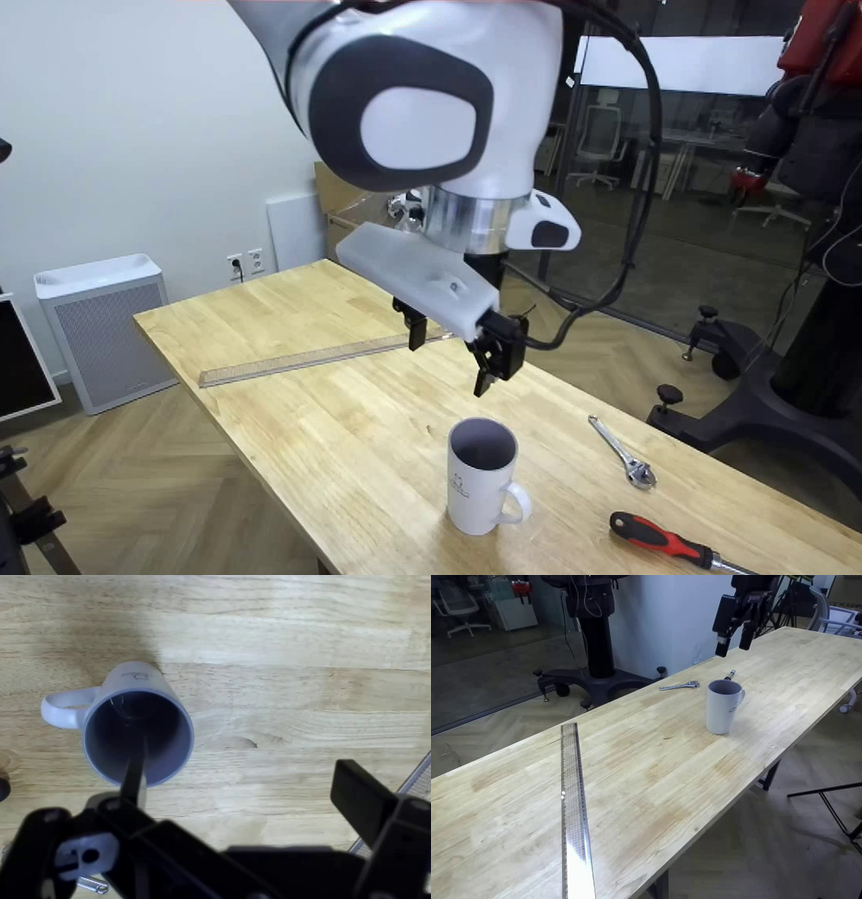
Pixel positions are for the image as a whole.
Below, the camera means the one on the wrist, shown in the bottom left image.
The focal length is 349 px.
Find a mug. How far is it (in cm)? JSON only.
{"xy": [139, 715], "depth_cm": 38.1}
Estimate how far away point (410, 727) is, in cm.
44.3
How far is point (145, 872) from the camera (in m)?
0.097
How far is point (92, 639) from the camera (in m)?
0.353
